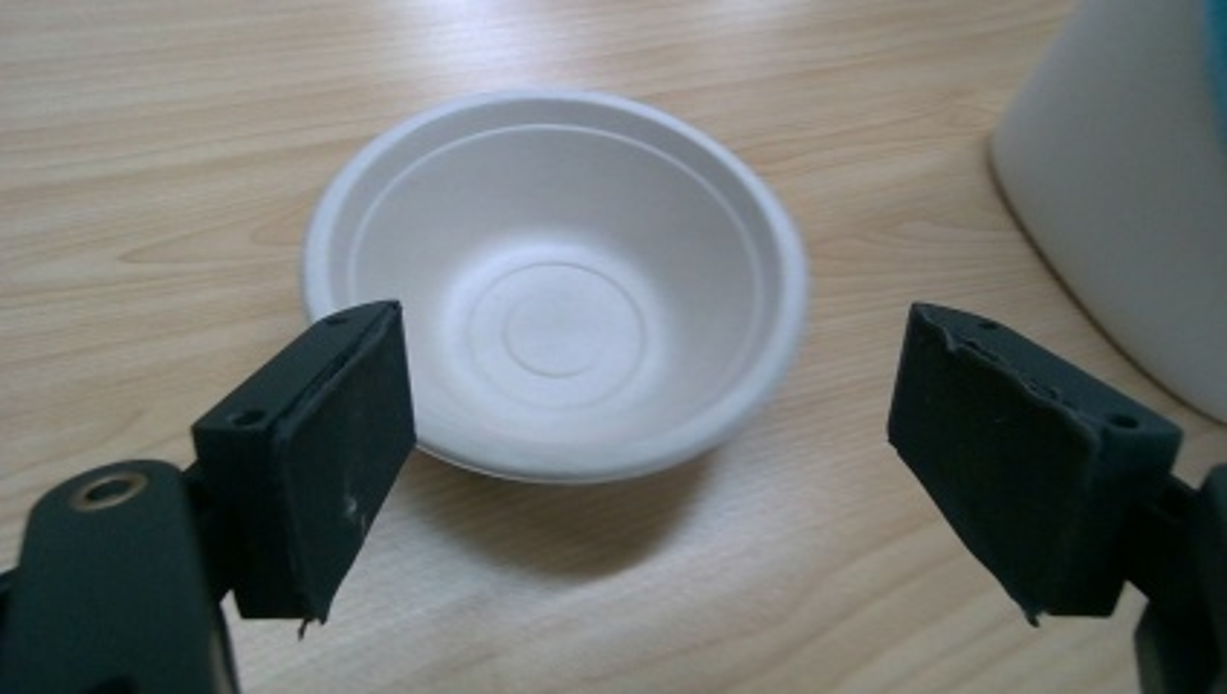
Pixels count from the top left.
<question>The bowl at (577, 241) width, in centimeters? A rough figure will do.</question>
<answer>About 13 cm</answer>
